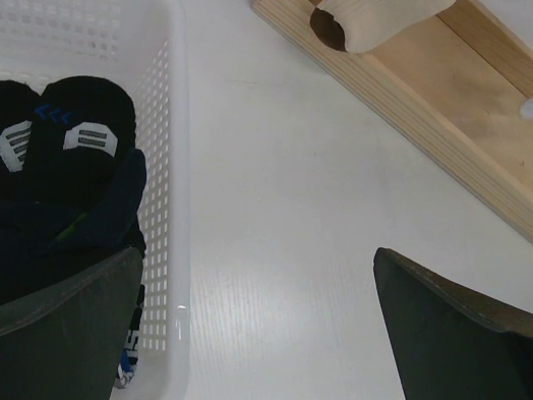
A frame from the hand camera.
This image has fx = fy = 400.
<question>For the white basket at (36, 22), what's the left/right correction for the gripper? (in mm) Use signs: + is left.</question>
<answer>190</answer>
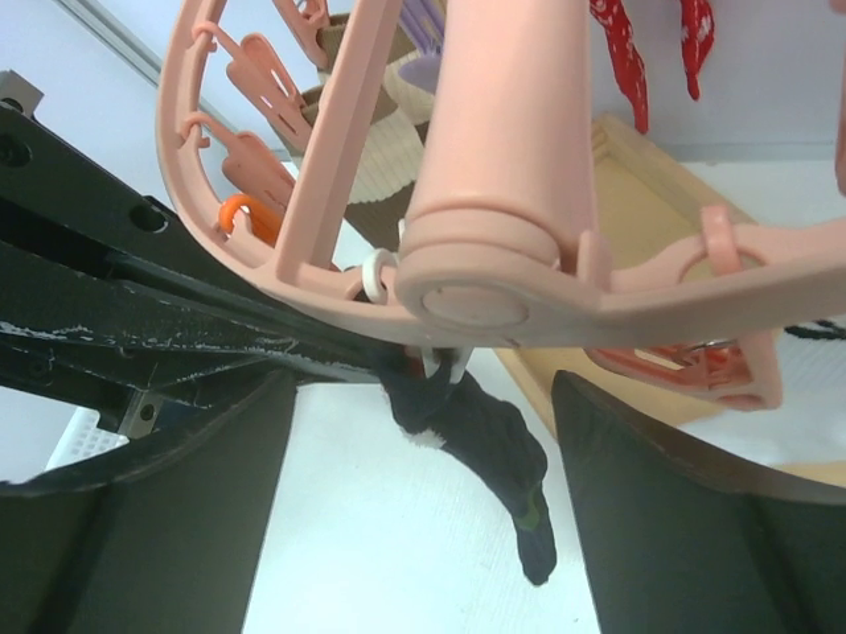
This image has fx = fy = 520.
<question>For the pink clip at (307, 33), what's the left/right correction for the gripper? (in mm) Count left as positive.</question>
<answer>55</answer>
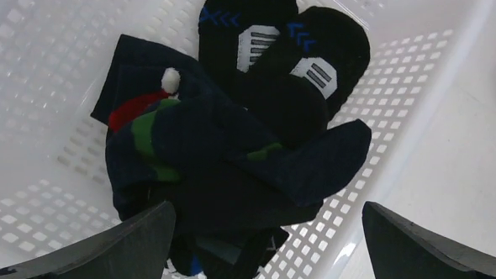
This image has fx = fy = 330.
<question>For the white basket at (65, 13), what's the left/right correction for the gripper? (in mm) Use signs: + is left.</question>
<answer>134</answer>
